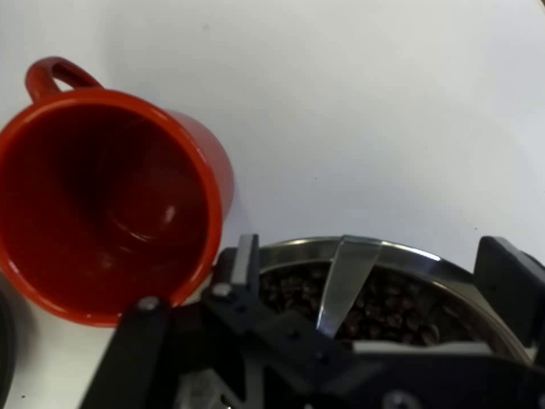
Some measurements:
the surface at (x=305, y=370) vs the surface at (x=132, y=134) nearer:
the surface at (x=305, y=370)
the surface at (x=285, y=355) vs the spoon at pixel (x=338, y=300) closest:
the surface at (x=285, y=355)
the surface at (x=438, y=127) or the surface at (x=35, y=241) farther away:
the surface at (x=438, y=127)
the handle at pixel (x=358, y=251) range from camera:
0.208 m
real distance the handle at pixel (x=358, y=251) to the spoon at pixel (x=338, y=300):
0.027 m
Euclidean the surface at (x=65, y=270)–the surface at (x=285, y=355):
0.136 m
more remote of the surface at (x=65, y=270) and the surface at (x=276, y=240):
the surface at (x=276, y=240)
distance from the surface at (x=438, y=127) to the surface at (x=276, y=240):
0.109 m
